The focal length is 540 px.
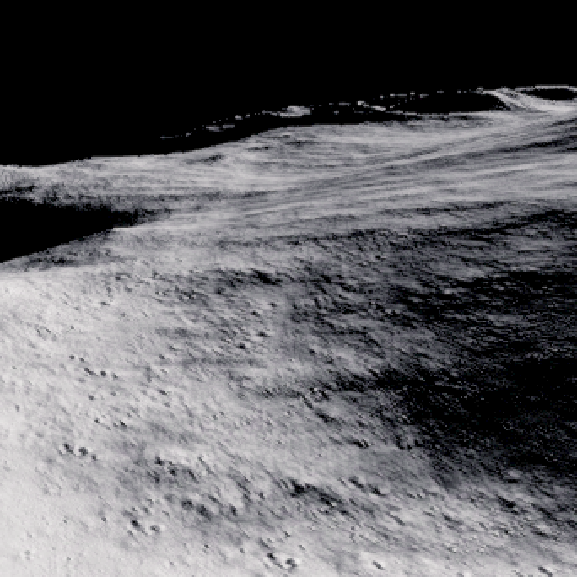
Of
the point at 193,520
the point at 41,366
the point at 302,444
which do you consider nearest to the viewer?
the point at 193,520

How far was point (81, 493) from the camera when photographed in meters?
32.5

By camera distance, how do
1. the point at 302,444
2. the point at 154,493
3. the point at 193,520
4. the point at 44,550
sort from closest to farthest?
the point at 44,550 < the point at 193,520 < the point at 154,493 < the point at 302,444

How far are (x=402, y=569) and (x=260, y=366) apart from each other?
82.1 ft

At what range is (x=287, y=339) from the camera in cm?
5329

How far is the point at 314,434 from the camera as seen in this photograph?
38795 mm

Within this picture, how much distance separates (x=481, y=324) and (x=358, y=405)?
16.5 meters

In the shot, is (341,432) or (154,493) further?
(341,432)

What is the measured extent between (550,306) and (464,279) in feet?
39.9

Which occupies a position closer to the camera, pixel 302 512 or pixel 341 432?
pixel 302 512

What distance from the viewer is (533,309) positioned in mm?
49958

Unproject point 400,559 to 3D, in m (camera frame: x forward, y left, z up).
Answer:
(26.94, -5.99, -14.46)

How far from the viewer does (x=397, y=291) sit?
6075 centimetres

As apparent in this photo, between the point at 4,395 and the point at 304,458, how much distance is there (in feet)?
73.5

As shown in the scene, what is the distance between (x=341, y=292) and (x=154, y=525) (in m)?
37.5

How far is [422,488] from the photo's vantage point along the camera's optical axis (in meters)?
32.9

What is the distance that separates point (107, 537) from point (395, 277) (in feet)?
146

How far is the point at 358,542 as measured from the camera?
94.7ft

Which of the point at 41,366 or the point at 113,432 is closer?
the point at 113,432

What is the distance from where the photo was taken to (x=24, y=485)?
3286cm

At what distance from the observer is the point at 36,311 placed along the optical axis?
2330 inches

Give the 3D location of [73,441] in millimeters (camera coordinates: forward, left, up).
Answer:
(37436, 13925, -10352)

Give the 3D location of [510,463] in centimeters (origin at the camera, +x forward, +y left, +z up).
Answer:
(3322, -1477, -1167)
